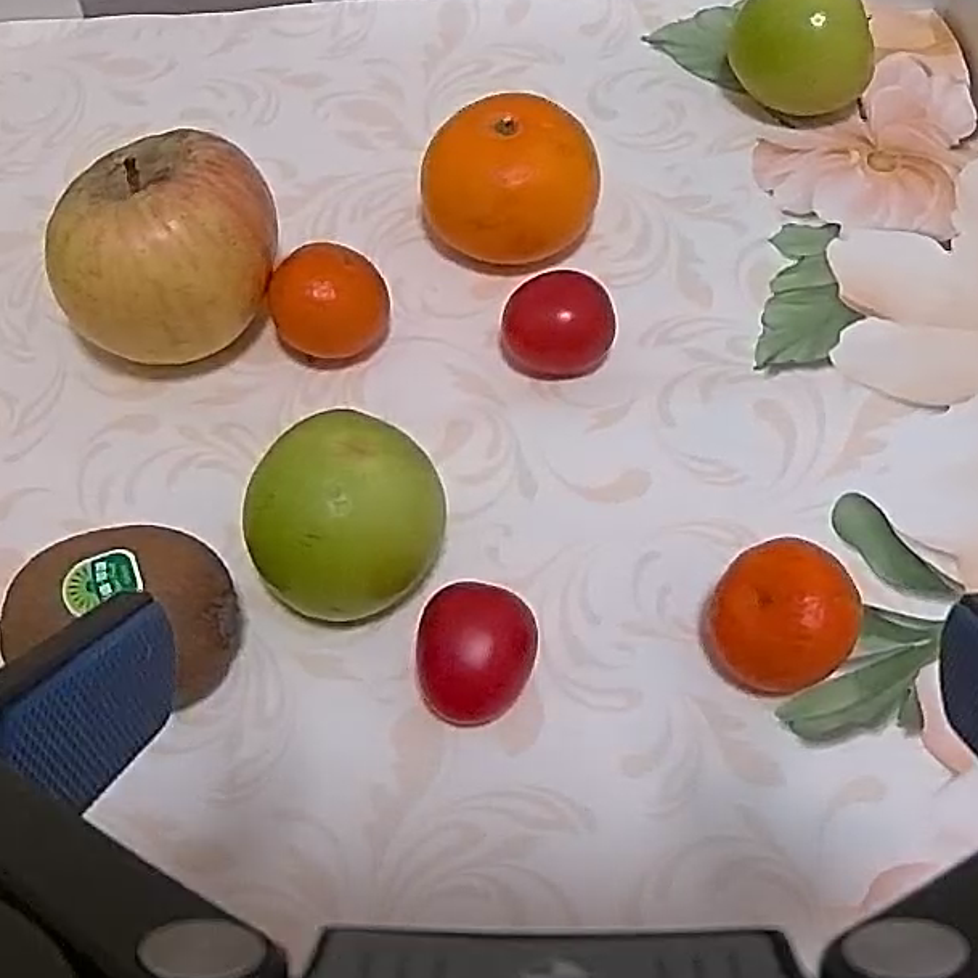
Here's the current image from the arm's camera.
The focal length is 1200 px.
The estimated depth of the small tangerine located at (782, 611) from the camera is 28.0 centimetres.
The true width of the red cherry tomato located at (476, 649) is 2.9 centimetres.
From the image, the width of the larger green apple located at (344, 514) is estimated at 5.3 centimetres.
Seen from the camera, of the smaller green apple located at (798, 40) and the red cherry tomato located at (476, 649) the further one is the smaller green apple.
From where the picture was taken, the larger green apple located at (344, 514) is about 28.3 centimetres away.
